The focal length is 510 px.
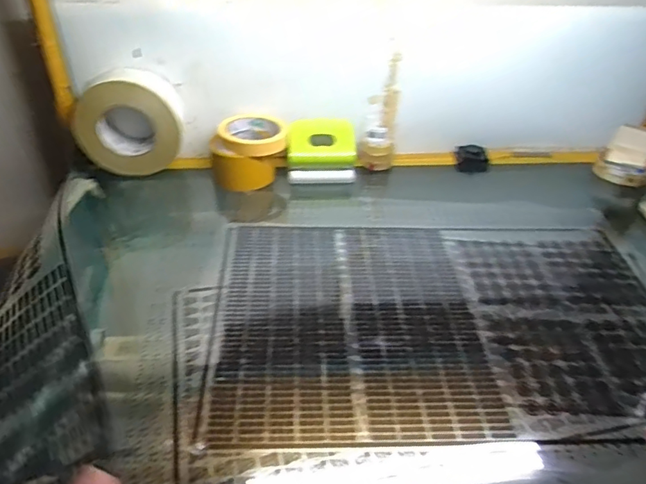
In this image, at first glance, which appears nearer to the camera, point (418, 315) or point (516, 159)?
point (418, 315)

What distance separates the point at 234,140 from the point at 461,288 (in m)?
0.38

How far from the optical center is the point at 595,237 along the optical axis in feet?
2.33

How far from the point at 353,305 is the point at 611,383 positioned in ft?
0.88

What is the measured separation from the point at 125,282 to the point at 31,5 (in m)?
0.49

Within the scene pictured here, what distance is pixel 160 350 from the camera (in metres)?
0.51

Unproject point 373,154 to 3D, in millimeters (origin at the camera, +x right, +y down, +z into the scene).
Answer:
(80, -139, 827)

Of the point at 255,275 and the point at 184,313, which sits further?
the point at 255,275

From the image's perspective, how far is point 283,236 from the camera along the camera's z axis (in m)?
0.68

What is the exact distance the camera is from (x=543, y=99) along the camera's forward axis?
1.09 metres

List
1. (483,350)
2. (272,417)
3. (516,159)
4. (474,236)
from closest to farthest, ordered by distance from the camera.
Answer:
(272,417), (483,350), (474,236), (516,159)

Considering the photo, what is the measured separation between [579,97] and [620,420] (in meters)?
0.75

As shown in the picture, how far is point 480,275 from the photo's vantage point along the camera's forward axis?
630 millimetres

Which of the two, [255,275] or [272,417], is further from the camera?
[255,275]

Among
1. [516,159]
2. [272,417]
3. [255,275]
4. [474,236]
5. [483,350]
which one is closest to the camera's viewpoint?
[272,417]

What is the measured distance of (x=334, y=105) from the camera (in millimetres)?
858

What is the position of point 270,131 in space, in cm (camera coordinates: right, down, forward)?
(-8.4, -17.4, 81.8)

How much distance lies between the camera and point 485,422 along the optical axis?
459 mm

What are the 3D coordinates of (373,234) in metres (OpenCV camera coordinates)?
(0.068, -0.009, 0.691)

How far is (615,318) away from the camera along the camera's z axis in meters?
0.58

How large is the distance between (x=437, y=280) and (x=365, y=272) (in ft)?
0.29

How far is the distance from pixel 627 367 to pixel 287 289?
365 millimetres

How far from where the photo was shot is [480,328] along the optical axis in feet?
1.84
